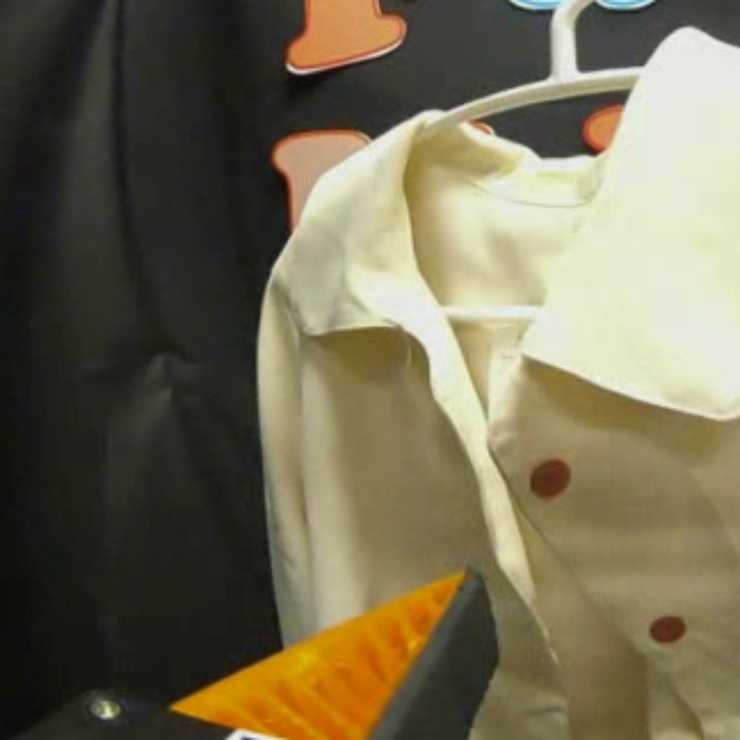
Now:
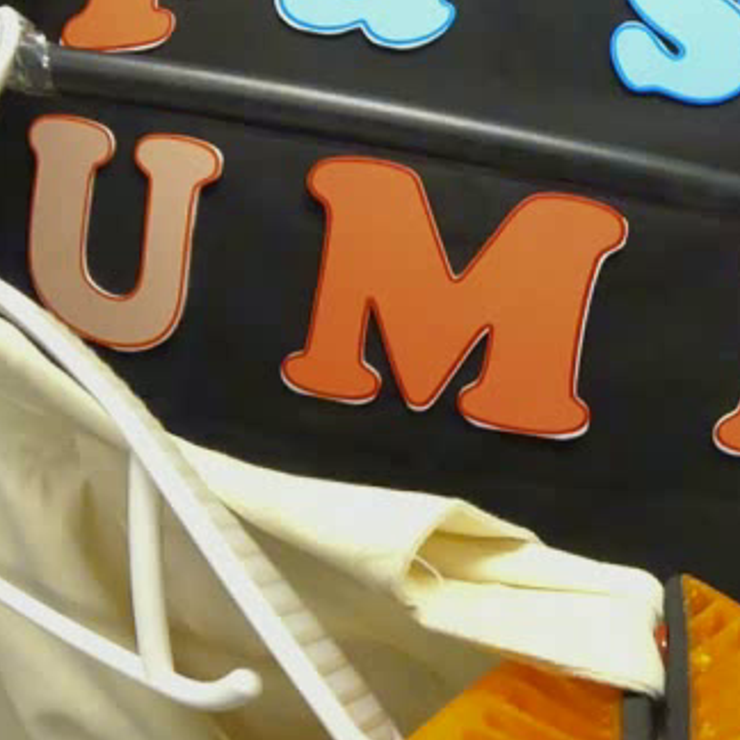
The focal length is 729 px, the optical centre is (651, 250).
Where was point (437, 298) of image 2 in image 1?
hidden
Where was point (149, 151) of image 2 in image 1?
hidden
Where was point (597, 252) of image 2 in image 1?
out of view
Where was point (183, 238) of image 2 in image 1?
hidden
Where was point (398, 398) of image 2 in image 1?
hidden
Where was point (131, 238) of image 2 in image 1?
hidden
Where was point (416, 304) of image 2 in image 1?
hidden
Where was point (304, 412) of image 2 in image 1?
hidden
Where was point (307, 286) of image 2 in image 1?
hidden
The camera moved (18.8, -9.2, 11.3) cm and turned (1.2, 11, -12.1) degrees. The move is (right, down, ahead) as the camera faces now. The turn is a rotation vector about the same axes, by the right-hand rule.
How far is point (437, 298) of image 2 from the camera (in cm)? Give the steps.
Same point in image 1: hidden, so can't triangulate
Depth ≈ 84.1 cm
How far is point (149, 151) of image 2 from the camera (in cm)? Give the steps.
Same point in image 1: hidden, so can't triangulate
Depth ≈ 77.0 cm
